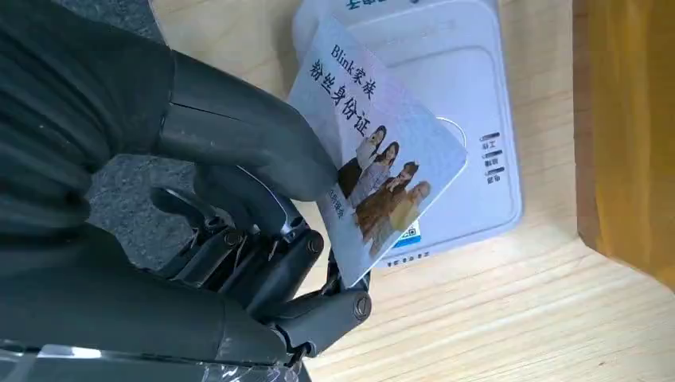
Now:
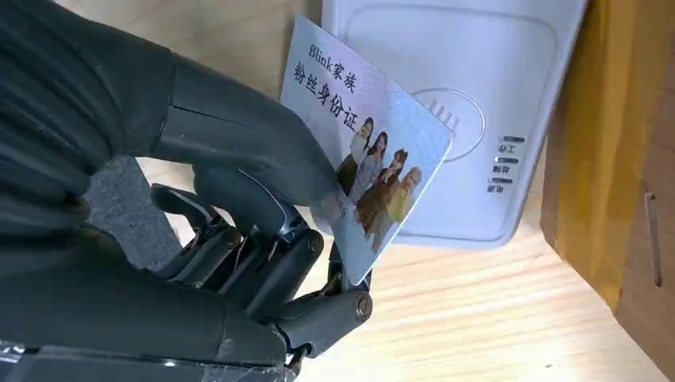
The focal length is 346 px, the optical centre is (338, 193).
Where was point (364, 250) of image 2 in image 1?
moved
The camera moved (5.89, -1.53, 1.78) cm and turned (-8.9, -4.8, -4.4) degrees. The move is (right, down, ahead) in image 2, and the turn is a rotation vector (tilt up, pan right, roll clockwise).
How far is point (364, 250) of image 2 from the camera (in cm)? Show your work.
Match in image 1: it moved, so can't triangulate
Depth ≈ 12.9 cm
